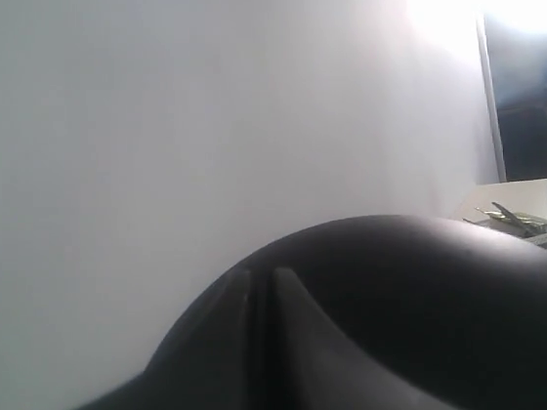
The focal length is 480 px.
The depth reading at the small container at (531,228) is 102.8 cm.
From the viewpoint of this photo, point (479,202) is 154.8 cm away.
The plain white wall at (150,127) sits 58.1 cm from the camera.
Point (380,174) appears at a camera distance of 108.5 cm.
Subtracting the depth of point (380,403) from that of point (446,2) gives 144.0 cm.
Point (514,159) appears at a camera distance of 227.2 cm.
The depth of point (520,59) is 251.1 cm.
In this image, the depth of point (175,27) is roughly 61.7 cm.
